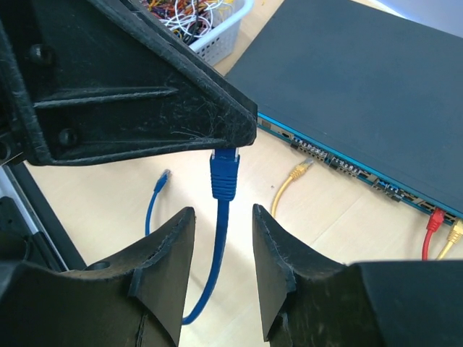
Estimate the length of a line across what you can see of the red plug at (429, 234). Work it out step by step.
Actual size ≈ 6.4 cm
Endpoints: (421, 253), (440, 210)
Size in the image = √((440 − 421)² + (253 − 210)²) = 47 px
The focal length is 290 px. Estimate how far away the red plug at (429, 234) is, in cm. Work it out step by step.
Depth = focal length × actual size ÷ size in the image = 290 × 6.4 ÷ 47 = 39.5 cm
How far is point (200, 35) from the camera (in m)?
0.430
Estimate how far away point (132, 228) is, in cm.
43.6
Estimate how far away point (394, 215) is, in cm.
40.8
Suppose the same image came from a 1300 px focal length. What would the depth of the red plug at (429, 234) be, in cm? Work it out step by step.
Depth = focal length × actual size ÷ size in the image = 1300 × 6.4 ÷ 47 = 177.0 cm
